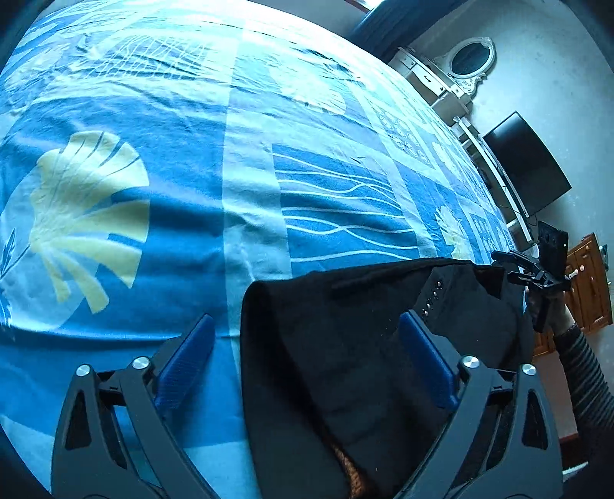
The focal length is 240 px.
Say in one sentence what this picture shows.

A black garment lies on a blue patterned sheet, with a gripper's two jaws in the foreground and a second gripper held at the right.

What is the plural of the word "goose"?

Geese

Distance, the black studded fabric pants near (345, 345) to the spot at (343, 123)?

About 0.263 metres.

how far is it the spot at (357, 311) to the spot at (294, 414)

About 0.072 metres.

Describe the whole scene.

The view is tilted and looks across a blue sheet printed with shell shapes and wavy lines, with a piece of black clothing on it. Two gripper jaws with blue pads reach in from the bottom, and a hand at the right holds another gripper near the clothing. Behind are a dark screen, a white piece of furniture with a mirror, and a brown wooden cabinet.

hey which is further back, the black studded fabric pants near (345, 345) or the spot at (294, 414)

The black studded fabric pants near (345, 345).

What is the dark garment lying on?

A blue patterned sheet

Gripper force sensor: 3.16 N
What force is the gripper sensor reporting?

3.16 N

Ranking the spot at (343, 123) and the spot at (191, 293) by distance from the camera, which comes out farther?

The spot at (343, 123).

